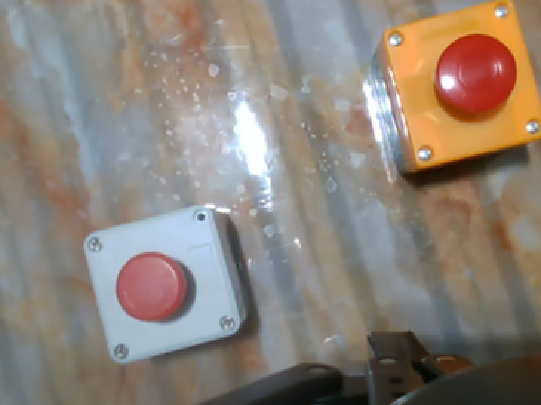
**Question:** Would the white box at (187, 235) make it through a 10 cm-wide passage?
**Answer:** Yes.

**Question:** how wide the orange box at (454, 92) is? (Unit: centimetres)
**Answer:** Probably around 9.7 cm.

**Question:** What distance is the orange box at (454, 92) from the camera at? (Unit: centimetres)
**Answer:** Somewhere near 34.1 cm.

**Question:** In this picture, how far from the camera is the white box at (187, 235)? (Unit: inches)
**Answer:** About 14.0 in from the camera.

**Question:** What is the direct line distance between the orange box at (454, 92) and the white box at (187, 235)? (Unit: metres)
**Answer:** Roughly 0.157 m in a straight line.

